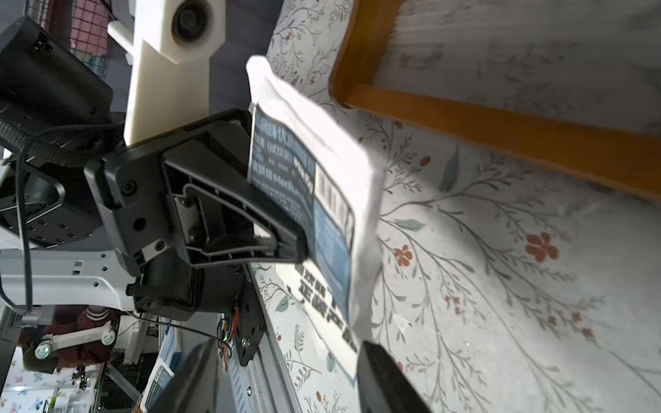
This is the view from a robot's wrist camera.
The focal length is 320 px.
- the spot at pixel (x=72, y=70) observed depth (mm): 161
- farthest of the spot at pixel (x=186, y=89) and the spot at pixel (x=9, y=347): spot at pixel (x=9, y=347)
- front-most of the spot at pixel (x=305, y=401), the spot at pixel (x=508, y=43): spot at pixel (x=508, y=43)
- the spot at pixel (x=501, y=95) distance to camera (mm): 207
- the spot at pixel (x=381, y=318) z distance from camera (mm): 256
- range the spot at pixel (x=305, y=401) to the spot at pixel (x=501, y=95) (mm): 286
